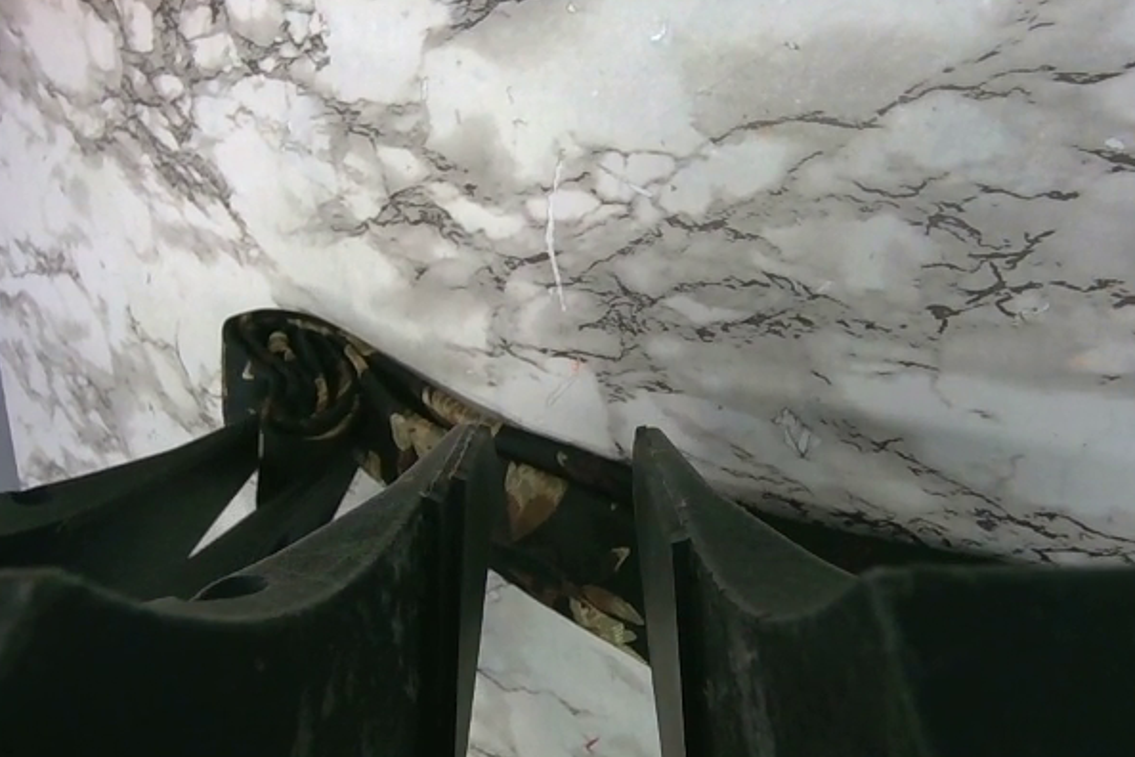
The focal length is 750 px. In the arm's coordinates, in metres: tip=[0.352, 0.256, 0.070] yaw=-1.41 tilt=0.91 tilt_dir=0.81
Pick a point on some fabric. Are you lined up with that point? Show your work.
Fabric: at (318, 385)
Where the gripper would land if lowered vertically: (694, 393)
Gap right in the picture ≈ -0.129 m
Gap up in the picture ≈ -0.010 m
Picture right, in the arm's axes = (cos(yaw), sin(yaw)) = (cos(-1.41), sin(-1.41)) = (0.160, -0.987)
Picture up, in the arm's axes = (-sin(yaw), cos(yaw)) = (0.987, 0.160)
Move = gap right × picture right + gap up × picture up = -0.129 × (0.160, -0.987) + (-0.010) × (0.987, 0.160) = (-0.031, 0.126) m
Target = tip + move = (0.352, 0.256) + (-0.031, 0.126) = (0.321, 0.382) m
Distance to move = √((-0.031)² + 0.126²) = 0.130 m
Lined up (within 0.02 m)? 0.130 ≥ 0.02, so no
